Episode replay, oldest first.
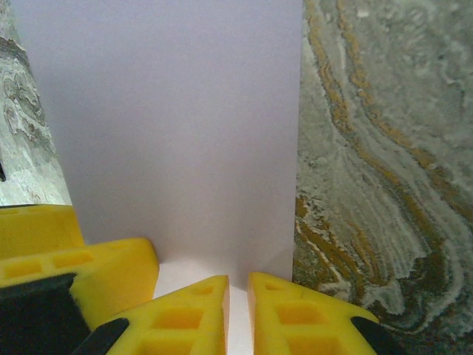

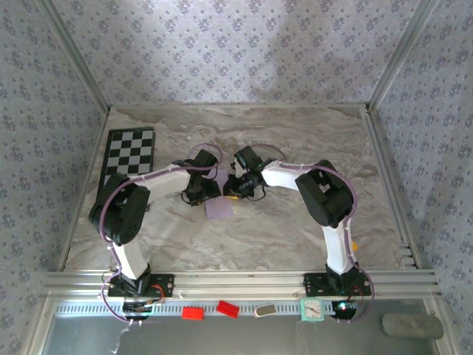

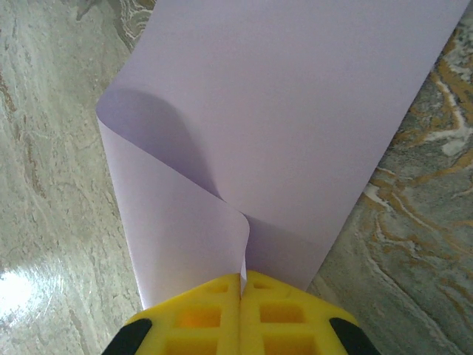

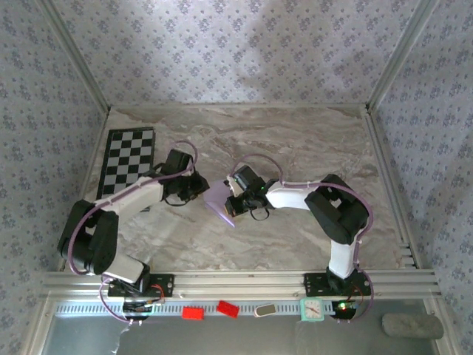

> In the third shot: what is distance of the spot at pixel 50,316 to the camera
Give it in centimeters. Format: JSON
{"estimate_cm": 14.7}
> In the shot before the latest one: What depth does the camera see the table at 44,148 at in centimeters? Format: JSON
{"estimate_cm": 14.8}
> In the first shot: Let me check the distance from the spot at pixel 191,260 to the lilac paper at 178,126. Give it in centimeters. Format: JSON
{"estimate_cm": 4.9}
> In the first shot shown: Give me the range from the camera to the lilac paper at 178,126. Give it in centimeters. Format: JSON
{"estimate_cm": 9.0}
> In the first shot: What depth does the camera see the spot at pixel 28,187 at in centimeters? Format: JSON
{"estimate_cm": 22.7}
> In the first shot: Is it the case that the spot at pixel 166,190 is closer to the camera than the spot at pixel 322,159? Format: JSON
{"estimate": false}
